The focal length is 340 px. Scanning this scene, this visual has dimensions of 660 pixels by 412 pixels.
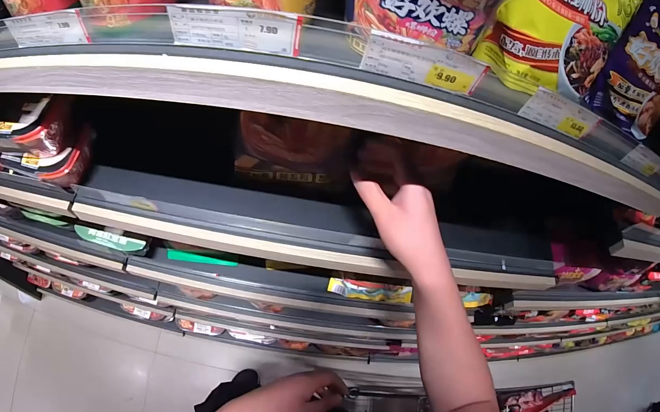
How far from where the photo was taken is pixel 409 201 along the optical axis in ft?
1.255

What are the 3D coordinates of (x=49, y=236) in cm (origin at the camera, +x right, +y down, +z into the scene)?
(-70.1, 8.6, 63.8)

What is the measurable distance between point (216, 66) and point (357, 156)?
0.871 feet

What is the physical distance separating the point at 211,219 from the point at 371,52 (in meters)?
0.336

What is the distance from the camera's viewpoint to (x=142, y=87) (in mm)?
218

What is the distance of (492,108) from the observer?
0.254 metres

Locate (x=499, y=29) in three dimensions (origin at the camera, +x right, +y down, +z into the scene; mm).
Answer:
(163, -155, 252)

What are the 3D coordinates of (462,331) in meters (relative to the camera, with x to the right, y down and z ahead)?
(0.176, 0.158, 0.391)

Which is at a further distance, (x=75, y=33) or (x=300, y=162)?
(x=300, y=162)

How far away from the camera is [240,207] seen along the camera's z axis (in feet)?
1.717

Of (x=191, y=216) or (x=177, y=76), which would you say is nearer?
(x=177, y=76)

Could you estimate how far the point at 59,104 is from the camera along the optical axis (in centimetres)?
34.0

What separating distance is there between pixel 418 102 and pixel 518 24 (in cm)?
13.4

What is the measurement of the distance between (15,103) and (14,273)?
1452 mm

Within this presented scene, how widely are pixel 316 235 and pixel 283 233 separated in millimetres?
47

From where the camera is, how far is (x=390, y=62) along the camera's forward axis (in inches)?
9.11

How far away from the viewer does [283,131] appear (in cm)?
45.1

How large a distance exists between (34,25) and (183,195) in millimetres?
367

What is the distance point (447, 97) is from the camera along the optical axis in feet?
0.814

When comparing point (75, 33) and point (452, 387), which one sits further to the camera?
point (452, 387)

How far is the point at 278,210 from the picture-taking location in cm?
53.5
